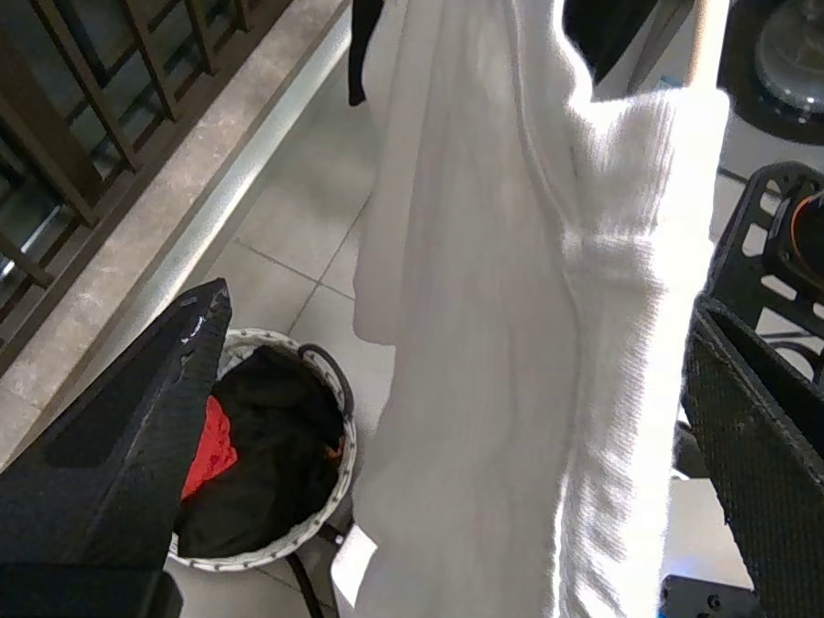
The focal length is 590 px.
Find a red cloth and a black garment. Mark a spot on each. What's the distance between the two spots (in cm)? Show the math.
Red cloth: pixel (214, 460), depth ≈ 89.4 cm
Black garment: pixel (262, 496), depth ≈ 91.7 cm
Offset across the image ≈ 9.2 cm
Depth offset = 91.7 - 89.4 = 2.3 cm
Total distance = sqrt(offset across the image^2 + depth offset^2) = sqrt(9.2^2 + 2.3^2) = 9.5 cm
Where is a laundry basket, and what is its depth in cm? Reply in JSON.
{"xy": [315, 359], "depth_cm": 95.8}
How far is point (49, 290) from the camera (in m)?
0.970
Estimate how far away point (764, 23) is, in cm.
118.0
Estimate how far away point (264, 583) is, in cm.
117.8
